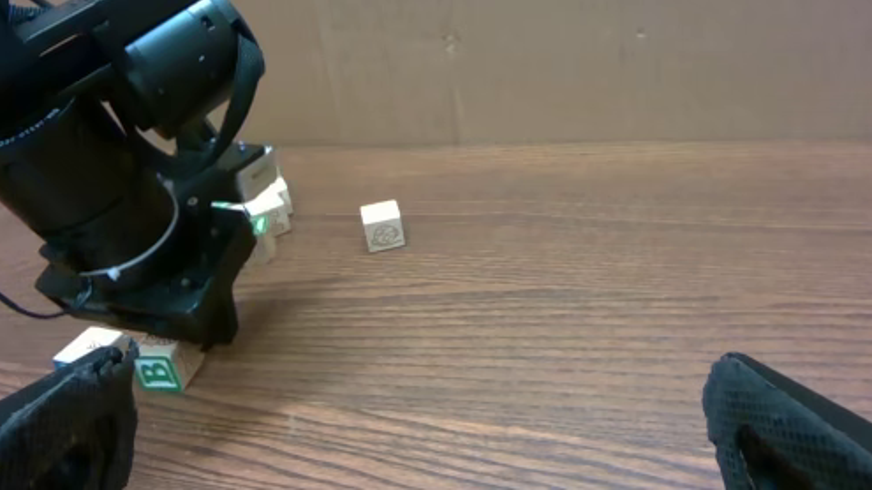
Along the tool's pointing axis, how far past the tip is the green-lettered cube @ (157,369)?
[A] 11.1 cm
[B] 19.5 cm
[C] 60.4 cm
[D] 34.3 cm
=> B
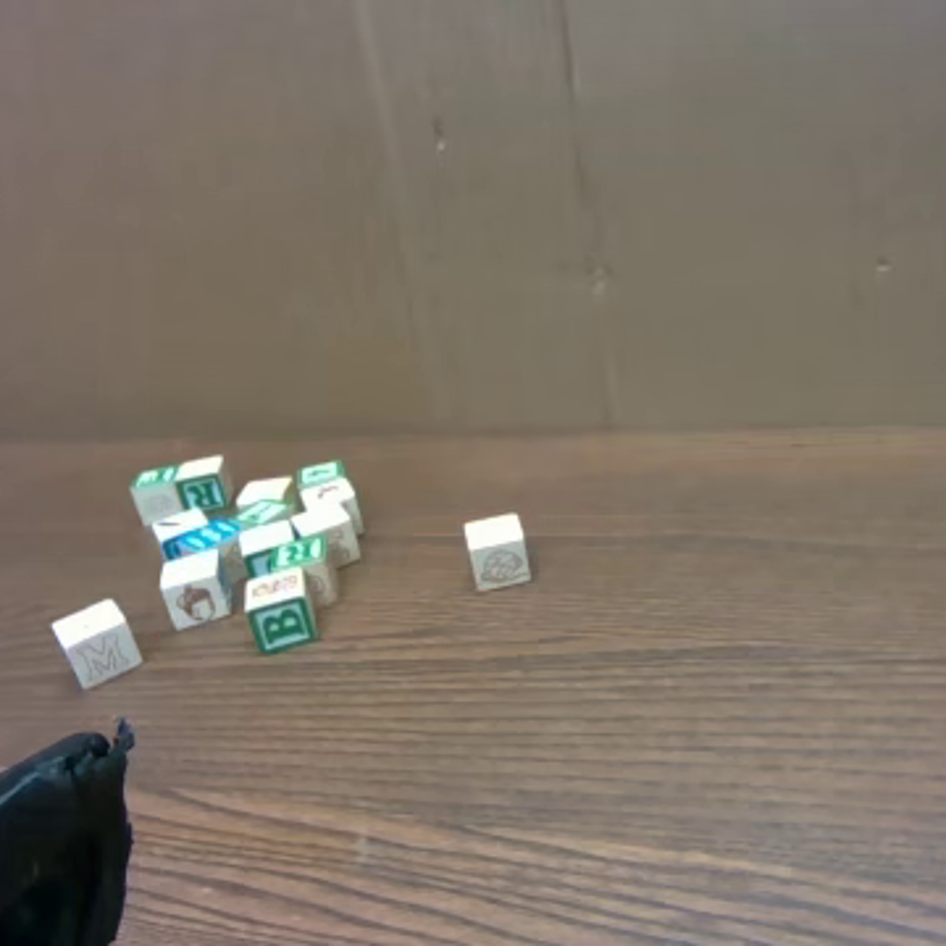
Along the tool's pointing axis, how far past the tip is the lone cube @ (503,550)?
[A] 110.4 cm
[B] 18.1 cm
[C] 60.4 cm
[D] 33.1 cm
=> D
